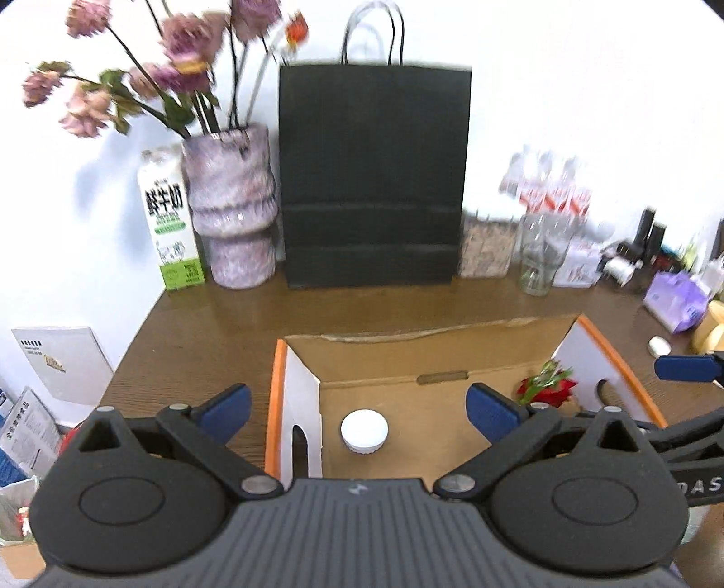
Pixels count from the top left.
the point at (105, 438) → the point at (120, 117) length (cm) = 41.0
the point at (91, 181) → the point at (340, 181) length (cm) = 50.4
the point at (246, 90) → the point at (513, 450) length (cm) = 55.6
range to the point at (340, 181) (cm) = 43.4
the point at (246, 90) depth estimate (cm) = 43.1
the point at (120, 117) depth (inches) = 11.5
